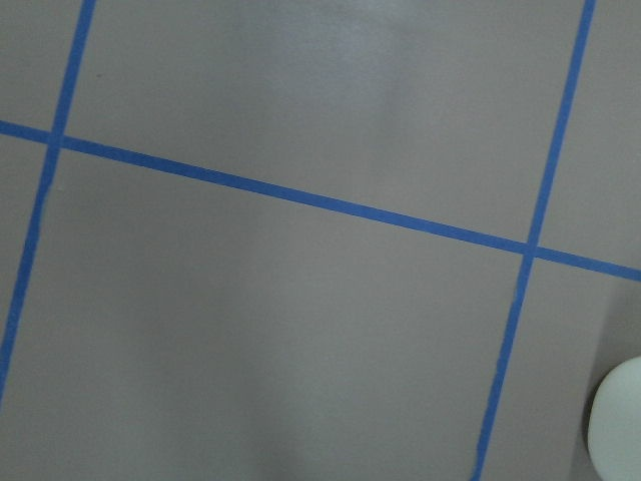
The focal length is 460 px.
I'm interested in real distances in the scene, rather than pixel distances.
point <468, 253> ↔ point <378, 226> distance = 8.1 cm
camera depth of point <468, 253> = 39.5 cm
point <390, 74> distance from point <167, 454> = 36.1 cm
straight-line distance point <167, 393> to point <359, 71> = 30.6 cm
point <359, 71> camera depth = 38.2 cm
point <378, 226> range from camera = 38.7 cm
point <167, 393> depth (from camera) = 37.6 cm
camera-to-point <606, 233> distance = 40.6 cm
